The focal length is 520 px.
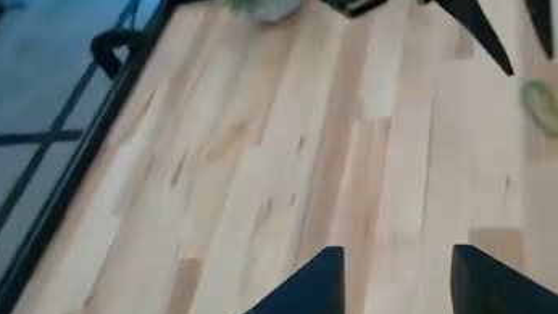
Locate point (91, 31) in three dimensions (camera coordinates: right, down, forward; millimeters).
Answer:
(-1013, -688, 3075)

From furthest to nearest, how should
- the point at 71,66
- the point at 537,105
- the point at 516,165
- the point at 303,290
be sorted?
1. the point at 71,66
2. the point at 537,105
3. the point at 516,165
4. the point at 303,290

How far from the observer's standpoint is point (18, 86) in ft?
9.797

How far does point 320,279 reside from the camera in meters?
0.087

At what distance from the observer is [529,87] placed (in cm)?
52.5

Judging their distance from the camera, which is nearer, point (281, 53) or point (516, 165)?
point (516, 165)

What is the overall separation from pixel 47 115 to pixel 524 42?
2516 millimetres

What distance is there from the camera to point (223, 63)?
76.7cm

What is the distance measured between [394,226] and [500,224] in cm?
9.8

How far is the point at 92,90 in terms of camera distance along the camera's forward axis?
2.667 metres

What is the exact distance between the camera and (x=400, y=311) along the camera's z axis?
0.429 meters

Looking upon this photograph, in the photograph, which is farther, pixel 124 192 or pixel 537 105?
pixel 124 192

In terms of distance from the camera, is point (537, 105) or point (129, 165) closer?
point (537, 105)

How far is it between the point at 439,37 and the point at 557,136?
21.3 cm

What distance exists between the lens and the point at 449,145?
51.8 centimetres

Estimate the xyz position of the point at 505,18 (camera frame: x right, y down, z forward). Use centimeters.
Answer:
(27.5, -16.9, 60.8)

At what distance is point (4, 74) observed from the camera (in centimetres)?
313.3

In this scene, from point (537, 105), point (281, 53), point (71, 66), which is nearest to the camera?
point (537, 105)

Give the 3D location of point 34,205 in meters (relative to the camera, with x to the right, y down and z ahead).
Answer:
(-0.971, 0.199, 2.257)

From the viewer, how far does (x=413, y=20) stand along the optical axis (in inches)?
26.29

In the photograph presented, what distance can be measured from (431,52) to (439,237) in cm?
26.0

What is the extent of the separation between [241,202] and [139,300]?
0.143 meters

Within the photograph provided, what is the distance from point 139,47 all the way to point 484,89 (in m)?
0.540
